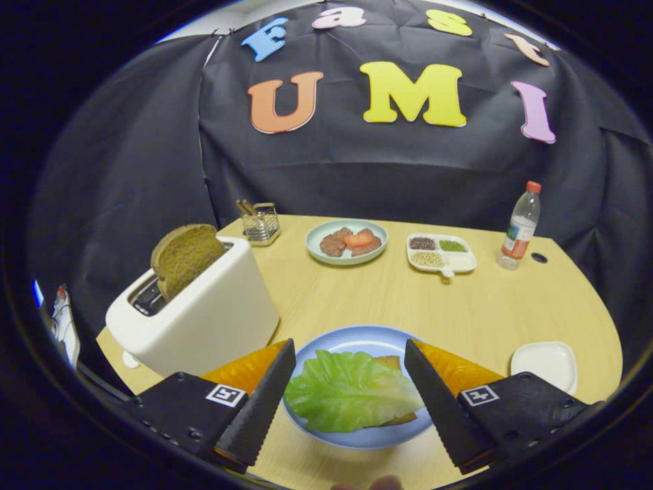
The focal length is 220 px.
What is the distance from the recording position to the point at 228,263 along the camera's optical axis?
219mm

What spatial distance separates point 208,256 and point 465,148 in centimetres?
78.7

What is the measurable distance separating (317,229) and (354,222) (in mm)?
108

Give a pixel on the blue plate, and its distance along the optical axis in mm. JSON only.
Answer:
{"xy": [352, 338], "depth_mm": 274}

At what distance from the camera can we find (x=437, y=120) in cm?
54.7

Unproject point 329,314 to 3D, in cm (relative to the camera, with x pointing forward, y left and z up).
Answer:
(34.1, -0.3, -12.8)

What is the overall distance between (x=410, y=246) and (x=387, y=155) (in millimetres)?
402

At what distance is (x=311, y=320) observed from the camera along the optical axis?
0.331m

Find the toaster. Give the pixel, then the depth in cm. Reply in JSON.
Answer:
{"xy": [203, 313], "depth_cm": 17.5}

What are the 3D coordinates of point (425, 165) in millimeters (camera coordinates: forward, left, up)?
(643, -325, 316)

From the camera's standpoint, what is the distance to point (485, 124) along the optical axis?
47.8 centimetres

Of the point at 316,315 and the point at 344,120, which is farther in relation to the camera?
the point at 344,120

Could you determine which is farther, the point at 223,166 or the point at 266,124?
the point at 223,166

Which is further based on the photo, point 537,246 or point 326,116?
point 326,116

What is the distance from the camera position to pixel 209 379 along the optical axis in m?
0.075

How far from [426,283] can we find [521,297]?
212 mm

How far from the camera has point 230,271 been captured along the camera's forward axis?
0.219 m

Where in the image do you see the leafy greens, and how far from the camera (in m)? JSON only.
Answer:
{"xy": [348, 390], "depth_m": 0.186}

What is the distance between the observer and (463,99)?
0.460 m

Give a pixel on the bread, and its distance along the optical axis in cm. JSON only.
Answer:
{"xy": [392, 363], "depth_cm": 22.0}

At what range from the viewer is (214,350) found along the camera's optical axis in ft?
0.593
